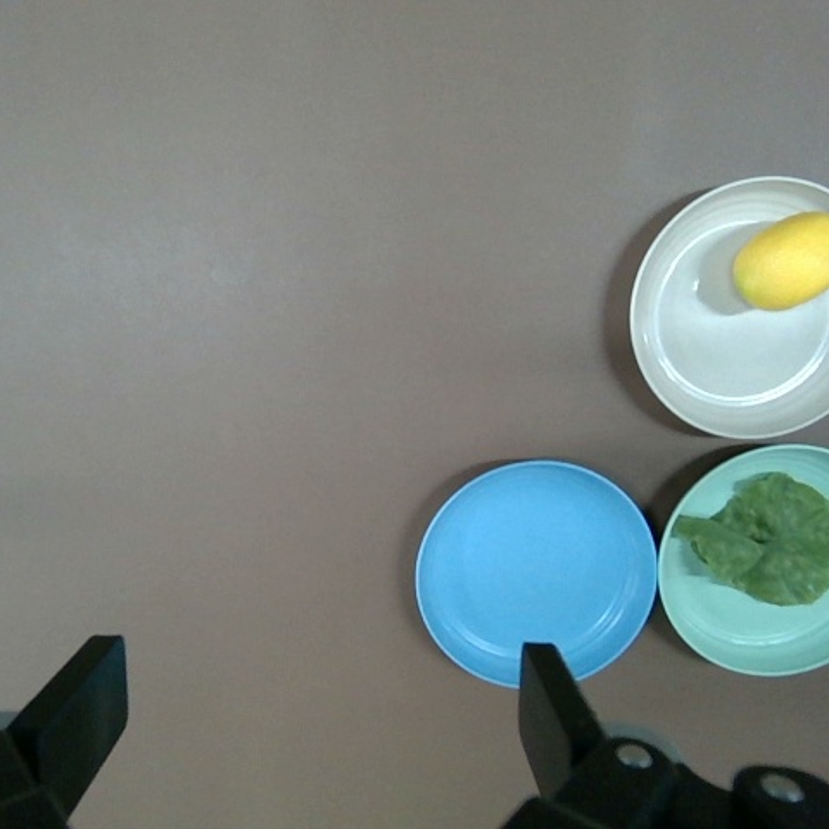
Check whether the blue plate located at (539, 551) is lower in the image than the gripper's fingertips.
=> No
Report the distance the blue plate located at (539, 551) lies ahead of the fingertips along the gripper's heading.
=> 15.4 inches
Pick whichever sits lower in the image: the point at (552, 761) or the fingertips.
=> The point at (552, 761)
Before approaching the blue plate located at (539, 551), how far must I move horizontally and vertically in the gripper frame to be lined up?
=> Right: 6.1 inches and down: 3.2 inches
